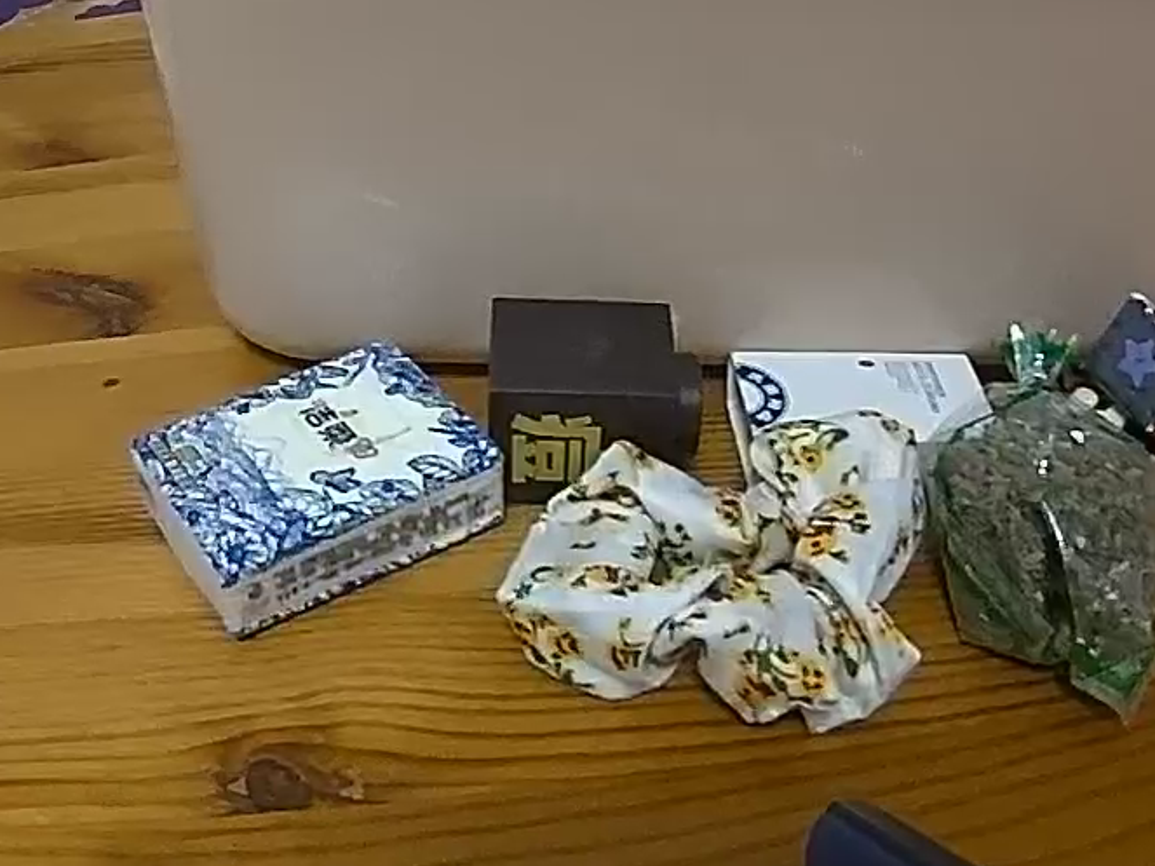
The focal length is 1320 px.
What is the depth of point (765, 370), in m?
0.294
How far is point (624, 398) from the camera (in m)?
0.266
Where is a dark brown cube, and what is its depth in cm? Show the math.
Pixel: (582, 398)
Opposite edges: (486, 400), (701, 400)
Span in pixels = 701 - 486 = 215 px
Physical span ≈ 4.4 cm
Distance = focal length × physical span / span in pixels = 1320 × 4.4 / 215 = 27.0 cm
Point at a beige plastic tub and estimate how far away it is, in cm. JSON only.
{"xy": [730, 108], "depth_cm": 25.4}
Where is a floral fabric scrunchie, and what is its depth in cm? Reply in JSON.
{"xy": [711, 579], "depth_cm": 23.5}
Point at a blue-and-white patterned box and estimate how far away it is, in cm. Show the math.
Pixel: (323, 483)
Opposite edges: (169, 546), (469, 416)
Span in pixels = √((469 - 169)² + (546 - 416)²) = 327 px
Physical span ≈ 6.7 cm
Distance = focal length × physical span / span in pixels = 1320 × 6.7 / 327 = 27.0 cm
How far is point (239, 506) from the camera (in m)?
0.258
